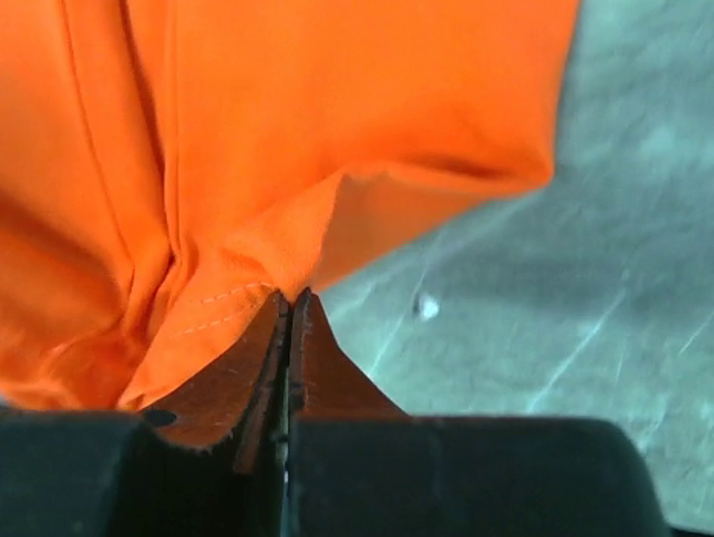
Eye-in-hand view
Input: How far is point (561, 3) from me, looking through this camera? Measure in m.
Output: Point (561, 3) sits about 0.145 m away.
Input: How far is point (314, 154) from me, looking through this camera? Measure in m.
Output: Point (314, 154) sits about 0.168 m away.
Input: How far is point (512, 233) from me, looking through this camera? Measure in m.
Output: Point (512, 233) sits about 0.177 m away.
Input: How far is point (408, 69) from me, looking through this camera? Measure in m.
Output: Point (408, 69) sits about 0.155 m away.
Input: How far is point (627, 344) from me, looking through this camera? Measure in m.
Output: Point (627, 344) sits about 0.186 m away.
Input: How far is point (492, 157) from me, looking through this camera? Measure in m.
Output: Point (492, 157) sits about 0.161 m away.
